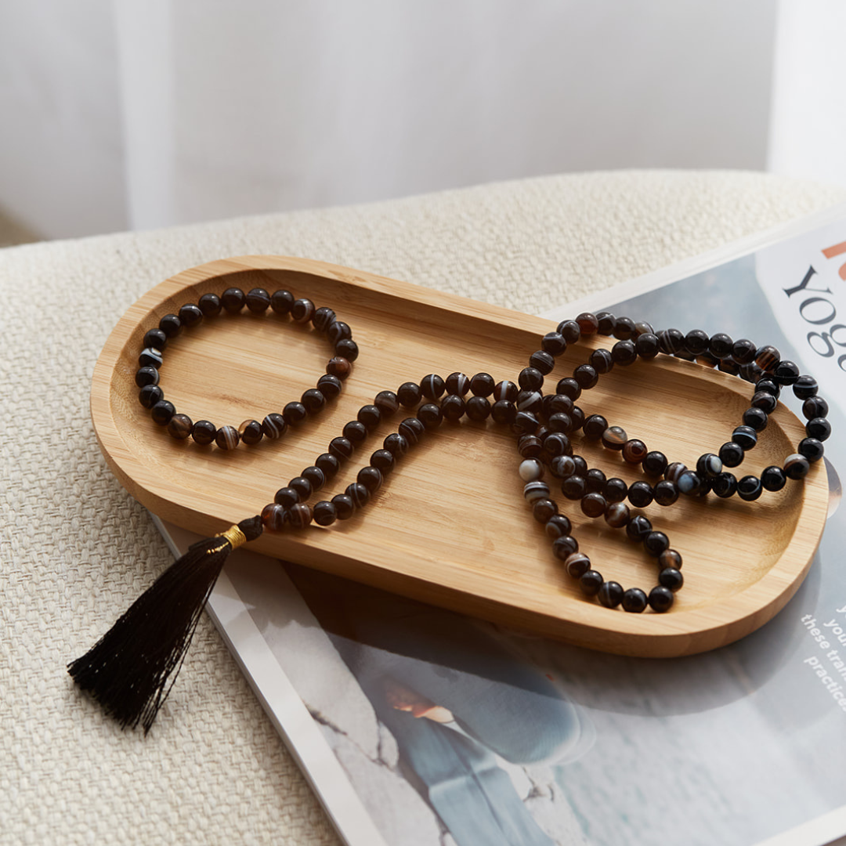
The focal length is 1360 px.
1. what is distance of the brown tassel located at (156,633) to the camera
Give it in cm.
40.4 centimetres
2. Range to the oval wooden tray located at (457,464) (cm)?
43.8 centimetres
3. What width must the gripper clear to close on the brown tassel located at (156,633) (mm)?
21 millimetres
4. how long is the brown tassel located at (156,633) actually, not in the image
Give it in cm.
7.1 centimetres
